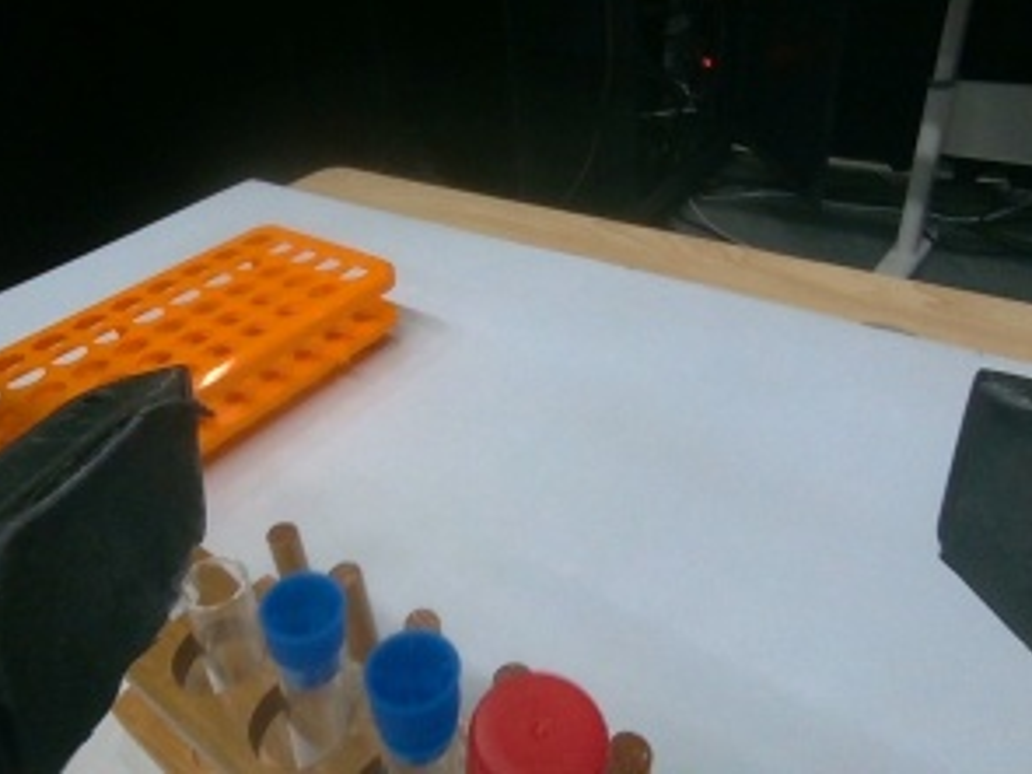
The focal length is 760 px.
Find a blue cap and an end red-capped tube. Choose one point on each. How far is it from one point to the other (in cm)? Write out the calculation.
Blue cap: pixel (414, 667), depth ≈ 12.9 cm
End red-capped tube: pixel (536, 730), depth ≈ 11.1 cm
Gap in the image plane ≈ 2.0 cm
Depth gap = 12.9 − 11.1 = 1.8 cm
Total distance = √(gap in the image plane² + depth gap²) = √(2.0² + 1.8²) = 2.7 cm
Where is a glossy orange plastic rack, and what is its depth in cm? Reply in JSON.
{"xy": [267, 309], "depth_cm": 39.9}
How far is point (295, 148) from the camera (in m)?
1.548
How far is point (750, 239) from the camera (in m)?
1.823
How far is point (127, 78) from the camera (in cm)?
118.5
